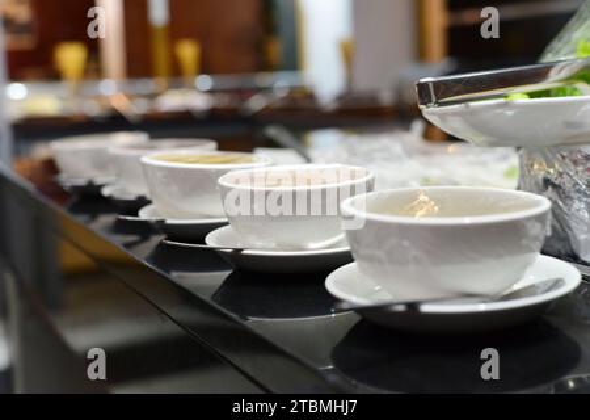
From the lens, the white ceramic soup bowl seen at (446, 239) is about 0.734 metres away.
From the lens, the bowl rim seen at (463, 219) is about 0.733 metres away.
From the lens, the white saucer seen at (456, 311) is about 0.722 metres away.
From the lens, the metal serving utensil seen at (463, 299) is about 0.762 metres away.
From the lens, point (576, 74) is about 0.899 metres away.
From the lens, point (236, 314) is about 0.813 metres away.
